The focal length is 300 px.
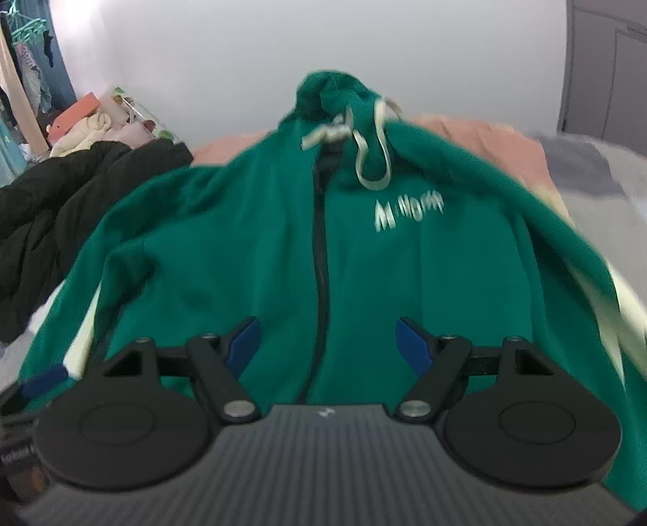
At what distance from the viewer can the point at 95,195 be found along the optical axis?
0.443m

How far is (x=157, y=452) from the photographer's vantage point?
0.040 m

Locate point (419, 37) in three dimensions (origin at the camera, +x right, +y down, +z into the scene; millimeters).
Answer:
(419, -981, 1083)

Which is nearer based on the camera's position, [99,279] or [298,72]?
[99,279]

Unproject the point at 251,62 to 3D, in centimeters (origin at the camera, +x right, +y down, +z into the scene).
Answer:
(-38.5, -95.0, 126.7)

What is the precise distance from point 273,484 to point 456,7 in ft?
5.115

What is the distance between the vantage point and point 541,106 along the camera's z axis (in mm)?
1157

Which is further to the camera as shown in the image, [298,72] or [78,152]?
[298,72]

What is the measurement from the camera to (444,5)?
93.9cm

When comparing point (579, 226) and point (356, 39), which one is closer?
point (579, 226)

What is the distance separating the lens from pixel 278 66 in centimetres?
127.8

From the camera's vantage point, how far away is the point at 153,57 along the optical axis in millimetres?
1227

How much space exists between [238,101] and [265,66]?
0.254 meters

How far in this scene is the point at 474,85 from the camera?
1.195 m

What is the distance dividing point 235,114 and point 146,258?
1446 millimetres

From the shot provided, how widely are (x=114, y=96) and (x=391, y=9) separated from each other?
1.654 meters

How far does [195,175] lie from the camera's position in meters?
0.402
